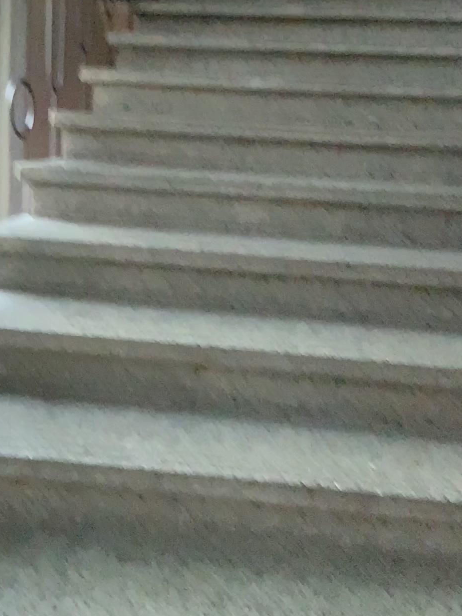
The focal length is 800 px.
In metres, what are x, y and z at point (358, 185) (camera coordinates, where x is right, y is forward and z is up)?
(0.38, 2.37, 0.36)

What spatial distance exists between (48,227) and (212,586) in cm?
116

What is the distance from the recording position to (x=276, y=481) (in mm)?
1536

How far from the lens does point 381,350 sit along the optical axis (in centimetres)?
186

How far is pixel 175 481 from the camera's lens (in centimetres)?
154

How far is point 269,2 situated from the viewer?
3.55 m

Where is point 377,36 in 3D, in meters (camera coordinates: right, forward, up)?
(0.59, 3.18, 1.09)

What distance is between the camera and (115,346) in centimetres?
180

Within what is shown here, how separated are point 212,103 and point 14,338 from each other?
1403mm

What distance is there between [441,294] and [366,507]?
0.75 meters

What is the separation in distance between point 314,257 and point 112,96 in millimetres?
1180

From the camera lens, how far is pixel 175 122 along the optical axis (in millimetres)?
2788

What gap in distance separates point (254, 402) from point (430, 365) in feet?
1.28

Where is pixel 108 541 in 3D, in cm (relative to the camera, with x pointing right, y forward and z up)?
(-24, 155, -45)

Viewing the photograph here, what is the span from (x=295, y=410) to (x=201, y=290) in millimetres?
430

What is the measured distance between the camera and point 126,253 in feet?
6.75

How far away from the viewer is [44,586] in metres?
1.41

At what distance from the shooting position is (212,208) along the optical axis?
7.72ft
